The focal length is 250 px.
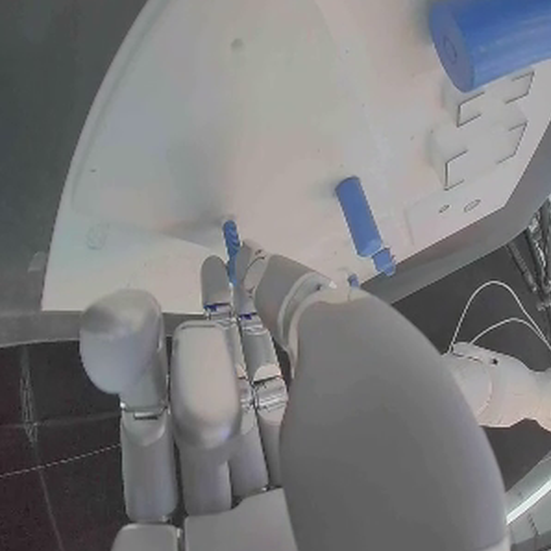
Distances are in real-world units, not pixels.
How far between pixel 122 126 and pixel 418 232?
296mm

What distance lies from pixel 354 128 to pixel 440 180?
90 millimetres

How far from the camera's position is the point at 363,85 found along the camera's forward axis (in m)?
0.102

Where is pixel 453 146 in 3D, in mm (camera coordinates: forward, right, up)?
(130, 110, 73)

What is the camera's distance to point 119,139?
86 mm

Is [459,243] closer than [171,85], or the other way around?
[171,85]

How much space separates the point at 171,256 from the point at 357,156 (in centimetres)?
13.0

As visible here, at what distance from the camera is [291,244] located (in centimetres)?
20.9

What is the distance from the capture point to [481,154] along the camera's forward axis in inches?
5.24

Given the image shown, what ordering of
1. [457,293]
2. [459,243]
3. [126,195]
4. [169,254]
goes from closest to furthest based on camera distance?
[126,195] < [169,254] < [459,243] < [457,293]

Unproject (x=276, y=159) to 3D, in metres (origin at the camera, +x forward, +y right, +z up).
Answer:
(0.126, 0.000, 0.048)

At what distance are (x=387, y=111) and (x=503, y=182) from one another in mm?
227

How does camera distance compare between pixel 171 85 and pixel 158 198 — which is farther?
pixel 158 198

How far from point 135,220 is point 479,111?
7.88 inches

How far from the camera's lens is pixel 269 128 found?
10.9cm

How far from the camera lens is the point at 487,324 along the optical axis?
558 millimetres

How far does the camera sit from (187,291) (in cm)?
22.6

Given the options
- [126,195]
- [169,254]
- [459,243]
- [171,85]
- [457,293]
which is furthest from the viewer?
[457,293]

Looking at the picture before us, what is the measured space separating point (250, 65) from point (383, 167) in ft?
0.356

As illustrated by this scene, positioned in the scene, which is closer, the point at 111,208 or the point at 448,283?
the point at 111,208

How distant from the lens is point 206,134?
10.1 centimetres

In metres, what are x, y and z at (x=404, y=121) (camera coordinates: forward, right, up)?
(0.124, 0.070, 0.075)

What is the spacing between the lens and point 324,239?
0.221 metres
